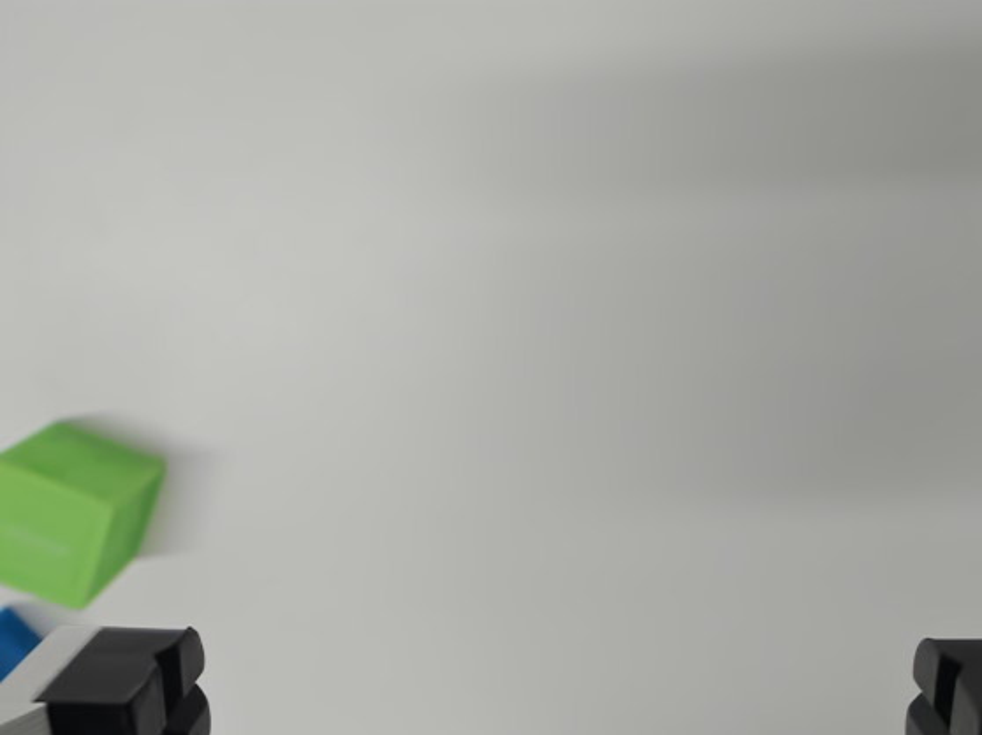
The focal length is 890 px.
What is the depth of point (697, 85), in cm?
37.7
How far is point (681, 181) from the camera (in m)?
0.39
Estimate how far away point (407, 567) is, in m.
0.44
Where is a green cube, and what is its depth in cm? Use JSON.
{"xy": [80, 491], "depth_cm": 37.3}
